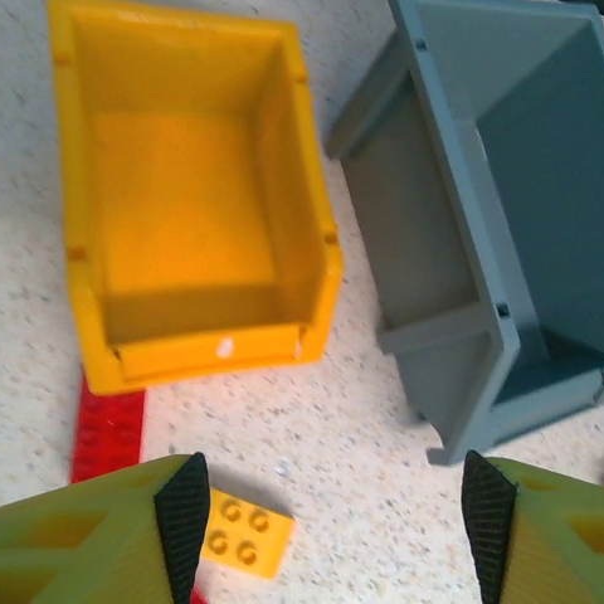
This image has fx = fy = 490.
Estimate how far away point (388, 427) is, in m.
0.315
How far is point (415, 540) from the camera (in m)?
0.305
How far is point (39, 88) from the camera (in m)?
0.281
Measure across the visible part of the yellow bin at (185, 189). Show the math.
Real span ~ 11.9 cm
Edges: (62, 200), (322, 174)
Span in pixels = sqrt((322 - 62)**2 + (200 - 174)**2) = 261 px
